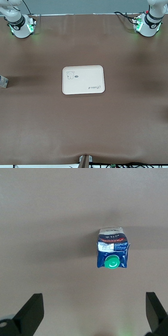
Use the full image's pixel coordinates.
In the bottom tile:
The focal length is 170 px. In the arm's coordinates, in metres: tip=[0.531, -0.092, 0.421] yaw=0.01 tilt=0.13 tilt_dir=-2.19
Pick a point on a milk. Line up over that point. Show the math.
Milk: pixel (113, 248)
Going straight down, the gripper lands at: (111, 221)
Gap right in the picture ≈ 0.012 m
Gap up in the picture ≈ -0.028 m
Picture right, in the arm's axes = (cos(yaw), sin(yaw)) = (cos(0.01), sin(0.01)) = (1.000, 0.010)
Picture up, in the arm's axes = (-sin(yaw), cos(yaw)) = (-0.010, 1.000)
Move = gap right × picture right + gap up × picture up = 0.012 × (1.000, 0.010) + (-0.028) × (-0.010, 1.000) = (0.012, -0.028) m
New position = tip + move = (0.531, -0.092) + (0.012, -0.028) = (0.543, -0.120) m
Length of the move = √(0.012² + (-0.028)²) = 0.030 m
Lined up already (within 0.02 m)? 0.030 ≥ 0.02, so no
